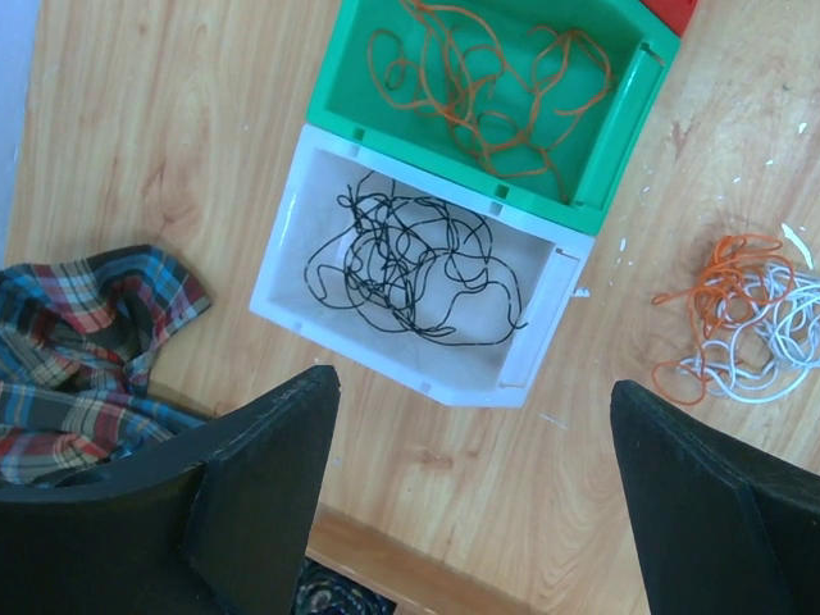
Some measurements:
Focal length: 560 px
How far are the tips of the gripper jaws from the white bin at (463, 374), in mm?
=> I'd put it at 189 millimeters.
